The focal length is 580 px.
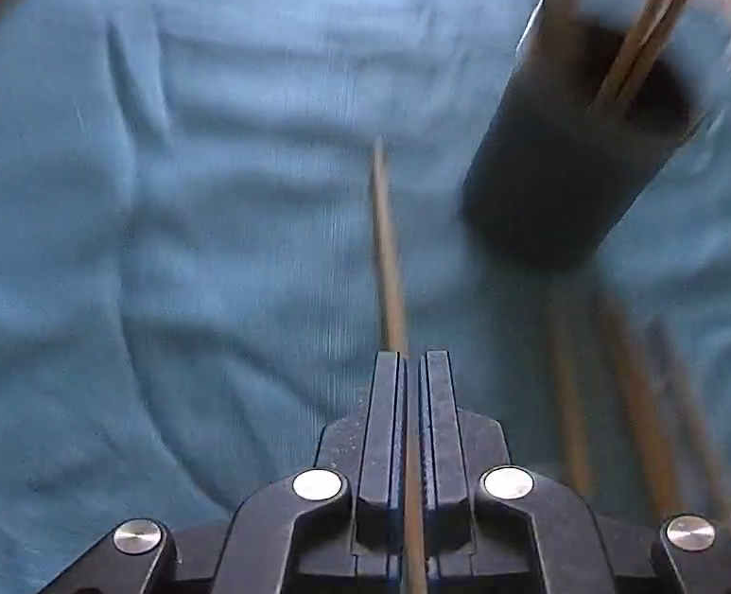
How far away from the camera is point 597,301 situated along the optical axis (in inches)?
10.49

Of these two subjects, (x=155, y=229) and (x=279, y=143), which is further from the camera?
(x=279, y=143)

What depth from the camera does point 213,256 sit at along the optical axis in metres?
0.242

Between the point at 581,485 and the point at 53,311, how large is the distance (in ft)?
0.729

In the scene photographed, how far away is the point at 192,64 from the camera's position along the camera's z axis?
0.301m

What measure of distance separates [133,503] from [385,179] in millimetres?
187

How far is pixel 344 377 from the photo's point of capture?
8.90 inches

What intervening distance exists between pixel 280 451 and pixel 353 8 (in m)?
0.290

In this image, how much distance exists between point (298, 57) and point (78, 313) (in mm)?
196

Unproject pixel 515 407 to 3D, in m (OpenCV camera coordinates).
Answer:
(0.061, 0.046, 0.231)

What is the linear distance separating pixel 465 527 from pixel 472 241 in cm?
20.5

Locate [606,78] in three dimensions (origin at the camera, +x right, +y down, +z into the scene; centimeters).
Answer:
(10.6, -9.4, 22.7)

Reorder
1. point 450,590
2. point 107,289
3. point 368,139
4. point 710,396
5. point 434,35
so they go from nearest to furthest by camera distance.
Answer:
point 450,590, point 107,289, point 710,396, point 368,139, point 434,35

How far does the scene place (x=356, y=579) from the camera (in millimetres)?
71

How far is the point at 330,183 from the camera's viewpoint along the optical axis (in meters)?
0.274

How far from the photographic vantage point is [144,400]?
206 mm

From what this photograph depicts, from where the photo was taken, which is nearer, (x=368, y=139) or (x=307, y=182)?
(x=307, y=182)

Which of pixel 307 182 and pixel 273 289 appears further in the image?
pixel 307 182

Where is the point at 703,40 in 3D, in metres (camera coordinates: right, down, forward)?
(0.319, -0.235, 0.443)

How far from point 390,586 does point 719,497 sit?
220 mm

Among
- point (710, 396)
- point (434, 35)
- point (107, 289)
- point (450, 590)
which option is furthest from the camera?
point (434, 35)

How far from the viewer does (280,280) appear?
243mm

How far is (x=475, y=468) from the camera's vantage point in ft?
0.285
